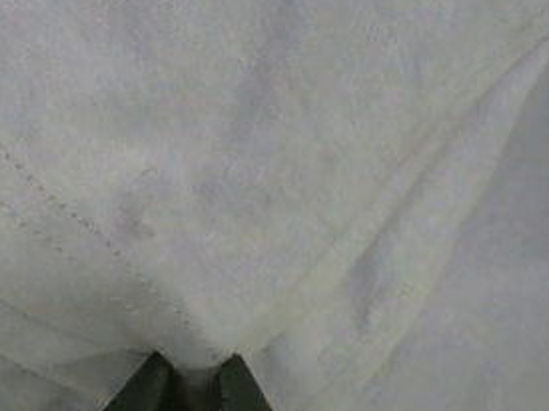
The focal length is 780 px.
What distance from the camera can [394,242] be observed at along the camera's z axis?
0.160 m

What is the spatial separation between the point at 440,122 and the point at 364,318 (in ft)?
0.141

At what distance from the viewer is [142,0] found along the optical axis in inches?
4.85

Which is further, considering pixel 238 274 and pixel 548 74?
pixel 548 74

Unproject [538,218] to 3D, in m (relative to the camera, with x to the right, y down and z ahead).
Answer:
(0.059, 0.003, 0.180)

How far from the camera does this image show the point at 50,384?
0.457 feet

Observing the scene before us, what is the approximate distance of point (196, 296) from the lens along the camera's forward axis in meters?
0.134

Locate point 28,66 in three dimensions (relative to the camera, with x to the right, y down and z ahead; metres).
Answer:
(-0.038, -0.021, 0.122)

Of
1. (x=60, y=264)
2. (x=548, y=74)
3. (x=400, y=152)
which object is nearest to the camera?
(x=60, y=264)

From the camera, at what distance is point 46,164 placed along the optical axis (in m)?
0.123

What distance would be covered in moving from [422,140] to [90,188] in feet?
0.206

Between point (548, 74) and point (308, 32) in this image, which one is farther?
point (548, 74)

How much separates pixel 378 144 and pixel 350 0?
2.6 cm

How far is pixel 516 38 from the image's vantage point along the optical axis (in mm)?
151

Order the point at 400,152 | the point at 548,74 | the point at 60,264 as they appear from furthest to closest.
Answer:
1. the point at 548,74
2. the point at 400,152
3. the point at 60,264

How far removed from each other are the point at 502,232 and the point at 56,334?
10.1cm

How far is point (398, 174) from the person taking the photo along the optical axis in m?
0.150

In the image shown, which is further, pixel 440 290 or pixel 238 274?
pixel 440 290

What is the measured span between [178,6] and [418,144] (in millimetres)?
52

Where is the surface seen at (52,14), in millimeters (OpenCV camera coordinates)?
(-34, -29, 121)

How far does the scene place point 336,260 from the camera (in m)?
0.149

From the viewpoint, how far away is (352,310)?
16.2cm
